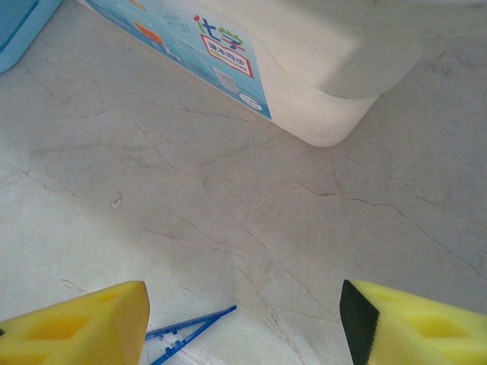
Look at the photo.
Query: Trimming the image from the top edge downward, which of the blue lid near [16, 11] or the blue tweezers near [207, 319] stays visible longer?
Result: The blue tweezers
Query: Which way would a fan aimed from the blue lid near [16, 11] at the blue tweezers near [207, 319] push the air, right or left as seen by the camera?
Result: Right
Query: If this photo were rotated 90 degrees clockwise, would the blue lid near [16, 11] end up nearer the bottom or top?
Result: Top
Query: In a Cartesian frame with y pointing up over the image, would subtracting the y of the blue tweezers near [207, 319] from the y of the blue lid near [16, 11] give a negative or positive number?
Result: Positive
